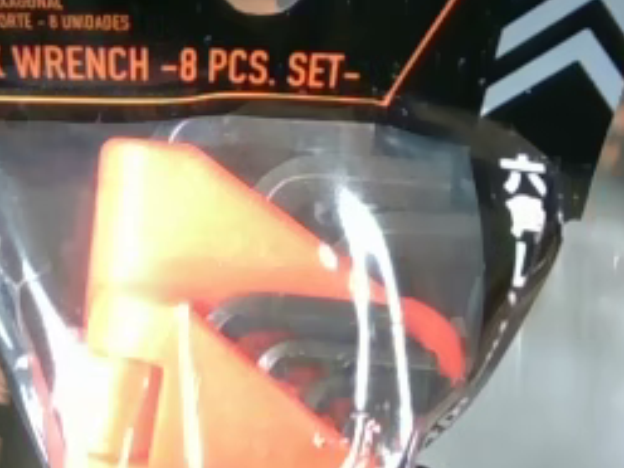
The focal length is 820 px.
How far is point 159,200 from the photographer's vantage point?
94 mm

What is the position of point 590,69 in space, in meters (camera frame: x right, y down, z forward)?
(0.033, -0.020, 0.100)

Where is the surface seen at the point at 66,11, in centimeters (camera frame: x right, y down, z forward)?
(-2.9, -2.6, 9.3)

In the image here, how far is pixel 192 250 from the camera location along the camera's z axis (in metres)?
0.092

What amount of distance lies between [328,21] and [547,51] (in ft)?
0.086

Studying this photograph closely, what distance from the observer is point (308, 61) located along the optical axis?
98 millimetres

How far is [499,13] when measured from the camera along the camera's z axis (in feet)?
0.317

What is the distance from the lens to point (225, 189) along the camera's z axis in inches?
3.75

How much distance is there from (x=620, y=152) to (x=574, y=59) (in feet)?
0.562

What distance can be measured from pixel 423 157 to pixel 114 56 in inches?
1.54

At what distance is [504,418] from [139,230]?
20.3 centimetres

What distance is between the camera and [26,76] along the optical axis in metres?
0.095

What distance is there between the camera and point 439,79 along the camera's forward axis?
0.325ft

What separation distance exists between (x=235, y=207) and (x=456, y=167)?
27mm

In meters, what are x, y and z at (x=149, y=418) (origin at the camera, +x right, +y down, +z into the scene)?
(-0.017, 0.019, 0.084)

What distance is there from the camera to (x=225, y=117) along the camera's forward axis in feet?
0.323

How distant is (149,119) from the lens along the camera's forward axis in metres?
0.097
